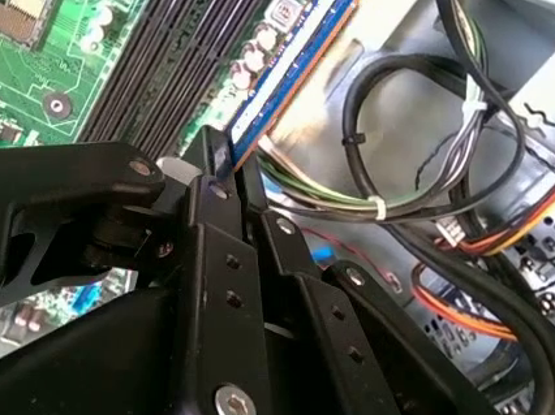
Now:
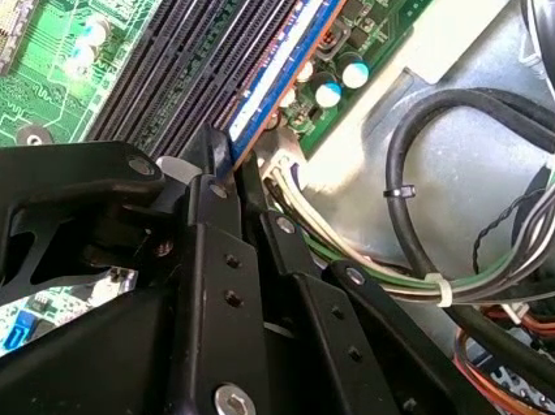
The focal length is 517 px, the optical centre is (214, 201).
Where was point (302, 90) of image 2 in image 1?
[269, 56]
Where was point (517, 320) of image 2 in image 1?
[454, 243]
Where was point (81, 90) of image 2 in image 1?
[93, 62]
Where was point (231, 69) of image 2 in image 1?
[212, 41]
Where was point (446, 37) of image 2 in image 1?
[383, 11]
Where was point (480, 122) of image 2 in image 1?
[420, 83]
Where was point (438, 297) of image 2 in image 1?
[375, 212]
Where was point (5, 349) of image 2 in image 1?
hidden
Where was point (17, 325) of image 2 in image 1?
hidden
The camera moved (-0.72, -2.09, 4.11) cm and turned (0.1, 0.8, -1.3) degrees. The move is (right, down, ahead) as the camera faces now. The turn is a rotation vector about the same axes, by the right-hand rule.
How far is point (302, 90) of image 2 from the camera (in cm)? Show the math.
Match in image 1: (269, 56)
Lens distortion: small
With the camera's turn undone = (269, 56) rotated by (-0.1, -0.8, 1.3) degrees = (265, 58)
Parallax in x = 265 - 302 = -37 px
Pixels from centre = 265 - 214 = 51 px
Depth = (focal length × move right - pixels from centre × move ahead) / parallax = (517 × (-0.72) - 51 × 4.11) / (-37) = (-372.24 - 209.61) / (-37) = -581.85 / (-37) = 15.7 cm
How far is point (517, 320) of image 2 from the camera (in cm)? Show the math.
Match in image 1: (454, 243)
Lens distortion: small
With the camera's turn undone = (454, 243) rotated by (-0.1, -0.8, 1.3) degrees = (444, 249)
Parallax in x = 444 - 517 = -73 px
Pixels from centre = 444 - 214 = 230 px
Depth = (focal length × move right - pixels from centre × move ahead) / parallax = (517 × (-0.72) - 230 × 4.11) / (-73) = (-372.24 - 945.3) / (-73) = -1317.54 / (-73) = 18.0 cm
